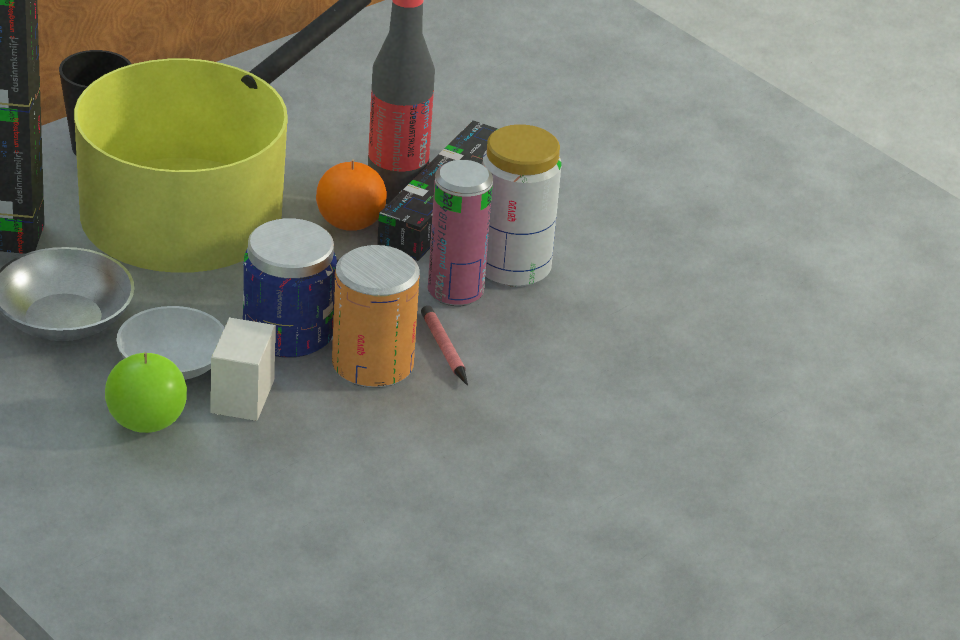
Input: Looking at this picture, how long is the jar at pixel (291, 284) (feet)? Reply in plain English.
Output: In the real world, the longest dimension of the jar at pixel (291, 284) is about 0.4ft.
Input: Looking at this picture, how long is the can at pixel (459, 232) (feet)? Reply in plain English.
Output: In the real world, the longest dimension of the can at pixel (459, 232) is about 0.5ft.
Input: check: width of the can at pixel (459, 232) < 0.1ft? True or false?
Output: false
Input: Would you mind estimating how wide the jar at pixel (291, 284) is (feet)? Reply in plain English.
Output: The true width of the jar at pixel (291, 284) is 0.3ft.
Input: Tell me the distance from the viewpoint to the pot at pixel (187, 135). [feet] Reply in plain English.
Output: The distance from the camera to the pot at pixel (187, 135) is 9.1ft.
